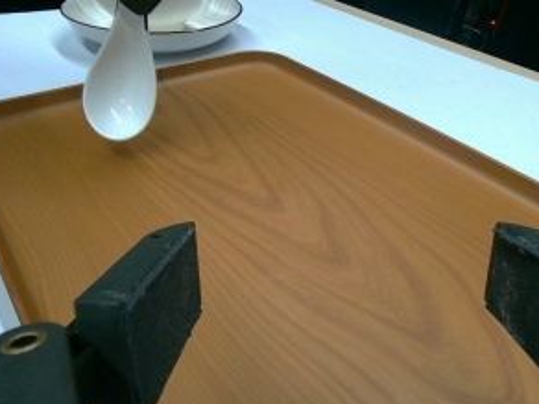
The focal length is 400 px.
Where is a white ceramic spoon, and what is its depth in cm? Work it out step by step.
Position in the image: (120, 87)
Edges: (101, 135), (147, 32)
Size in the image = √((147 - 101)² + (135 - 32)²) = 113 px
Real size ≈ 6.8 cm
Depth = focal length × real size / size in the image = 400 × 6.8 / 113 = 24.1 cm
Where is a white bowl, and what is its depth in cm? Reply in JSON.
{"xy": [176, 37], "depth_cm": 36.3}
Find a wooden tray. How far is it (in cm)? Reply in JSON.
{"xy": [349, 347], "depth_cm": 16.1}
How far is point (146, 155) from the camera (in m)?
0.254
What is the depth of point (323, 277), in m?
0.188
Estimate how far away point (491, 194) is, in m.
0.248
